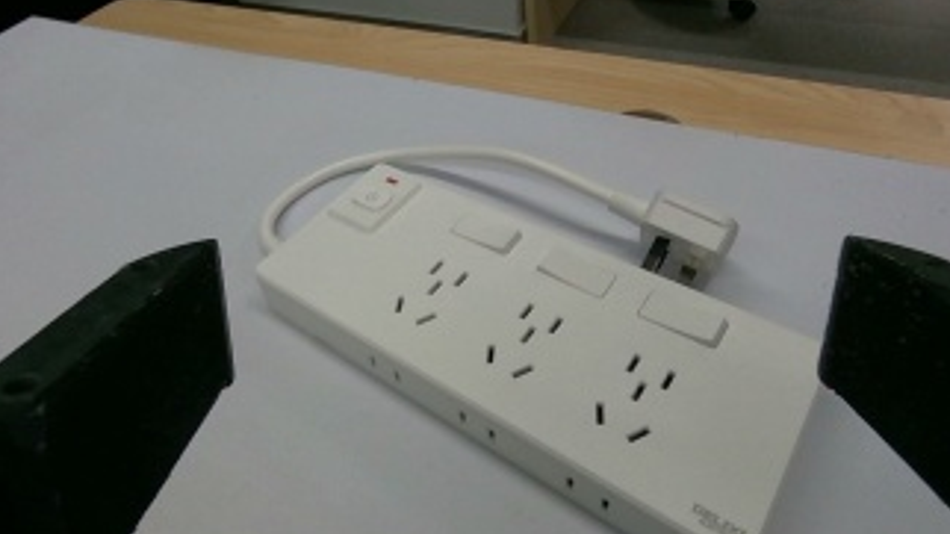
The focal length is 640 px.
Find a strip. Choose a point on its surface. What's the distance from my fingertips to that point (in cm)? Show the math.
Where the fingertips would meet: at (518, 255), depth ≈ 11.2 cm
Strip: at (538, 364), depth ≈ 22.7 cm
Forward = object depth - fingertip depth = 22.7 - 11.2 = 11.5 cm
Right of the fingertips ≈ 1.6 cm
Down from the fingertips ≈ 4.5 cm
Distance = sqrt(forward^2 + right^2 + down^2) = sqrt(11.5^2 + 1.6^2 + 4.5^2) = 12.5 cm
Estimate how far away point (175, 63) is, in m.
0.481
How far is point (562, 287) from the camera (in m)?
0.250
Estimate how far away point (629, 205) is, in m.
0.278
